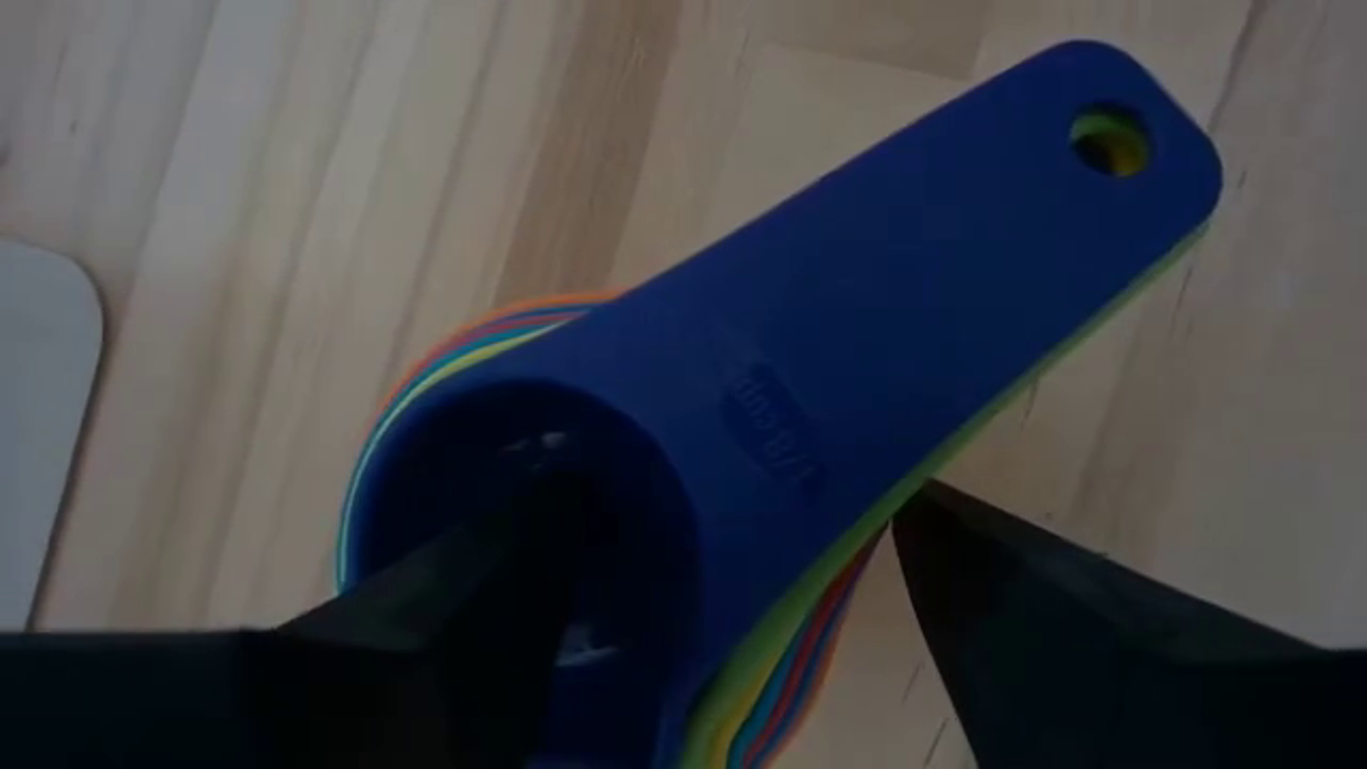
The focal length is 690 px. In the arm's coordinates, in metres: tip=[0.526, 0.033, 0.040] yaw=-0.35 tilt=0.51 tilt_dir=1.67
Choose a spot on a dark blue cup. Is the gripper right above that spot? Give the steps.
Dark blue cup: pixel (855, 374)
Spot straight below the gripper: (751, 511)
Offset right in the image ≈ 0.016 m
Offset up in the image ≈ 0.017 m
Image right, in the arm's axes = (cos(yaw), sin(yaw)) = (cos(-0.35), sin(-0.35)) = (0.939, -0.343)
Image up, in the arm's axes = (-sin(yaw), cos(yaw)) = (0.343, 0.939)
Move = offset right · image right + offset up · image up = 0.016 · (0.939, -0.343) + 0.017 · (0.343, 0.939) = (0.021, 0.010) m
Target = tip + move = (0.526, 0.033) + (0.021, 0.010) = (0.547, 0.043) m
Distance to move = √(0.021² + 0.010²) = 0.023 m
Lined up (within 0.02 m)? 0.023 ≥ 0.02, so no
